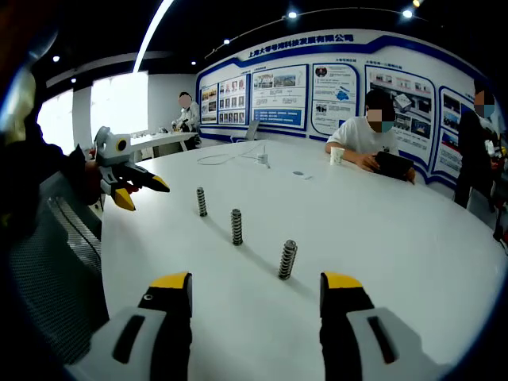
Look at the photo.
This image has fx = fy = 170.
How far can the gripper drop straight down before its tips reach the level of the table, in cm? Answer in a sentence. The fingertips are 7.0 cm off the table.
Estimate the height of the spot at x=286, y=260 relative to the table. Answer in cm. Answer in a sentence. Relative to the table, the height of the spot at x=286, y=260 is 3.6 cm.
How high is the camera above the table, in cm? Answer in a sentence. The camera is 18.1 cm above the table.
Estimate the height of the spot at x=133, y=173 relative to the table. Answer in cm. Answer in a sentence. The spot at x=133, y=173 is 9.6 cm above the table.
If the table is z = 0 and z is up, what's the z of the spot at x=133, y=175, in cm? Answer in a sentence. Relative to the table, the height of the spot at x=133, y=175 is 9.2 cm.
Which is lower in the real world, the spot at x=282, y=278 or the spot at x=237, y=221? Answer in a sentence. Of the spot at x=282, y=278 and the spot at x=237, y=221, the spot at x=282, y=278 is lower.
